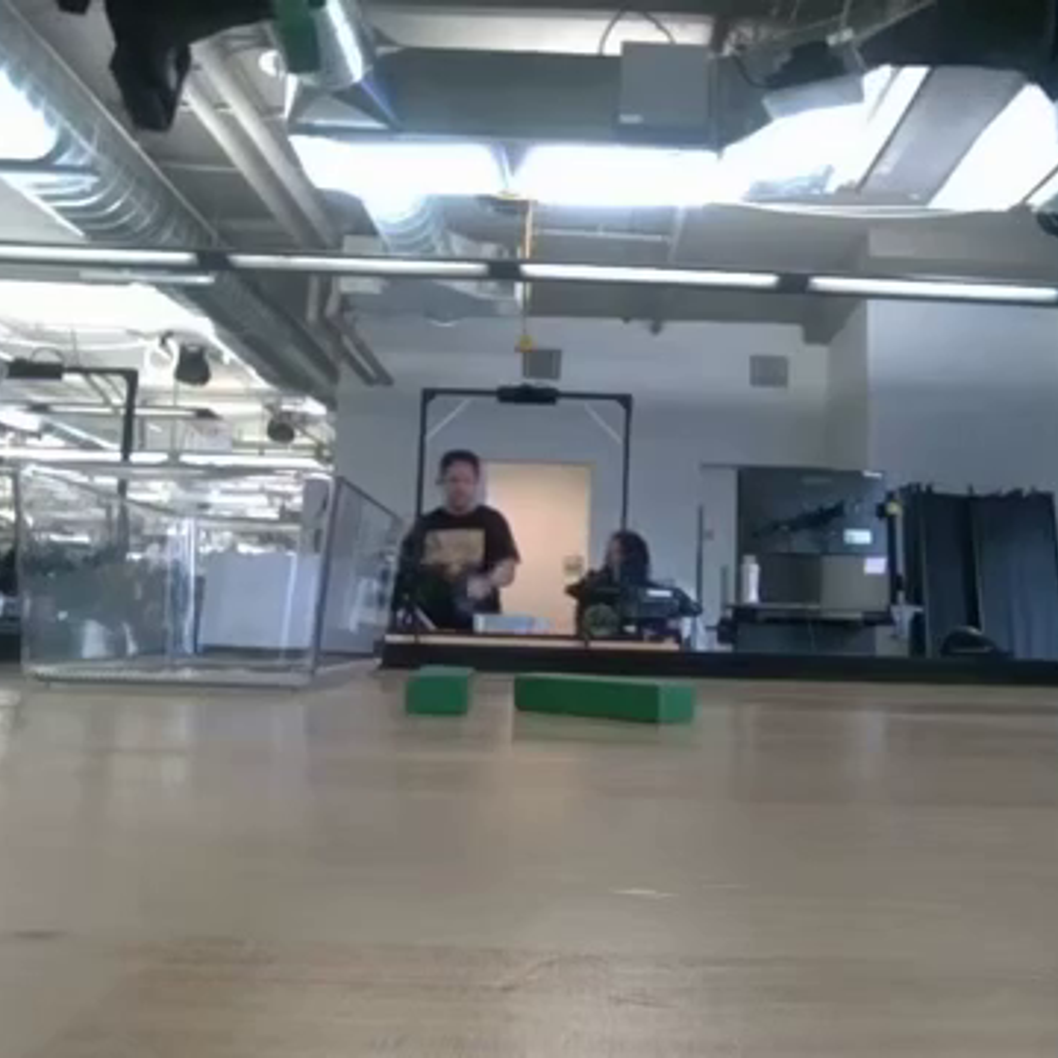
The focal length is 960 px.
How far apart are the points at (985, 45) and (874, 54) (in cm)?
4.6
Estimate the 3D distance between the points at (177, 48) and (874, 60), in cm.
30.6
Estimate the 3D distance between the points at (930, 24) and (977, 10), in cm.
2.0
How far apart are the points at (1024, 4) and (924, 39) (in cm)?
4.6
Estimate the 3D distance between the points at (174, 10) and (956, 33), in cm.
33.3
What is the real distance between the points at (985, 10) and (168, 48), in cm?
35.6
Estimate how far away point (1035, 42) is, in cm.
40.4
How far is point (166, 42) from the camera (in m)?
0.420
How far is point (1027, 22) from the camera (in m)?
0.404
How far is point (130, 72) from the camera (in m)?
0.439
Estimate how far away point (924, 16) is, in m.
0.417
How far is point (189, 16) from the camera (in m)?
0.412
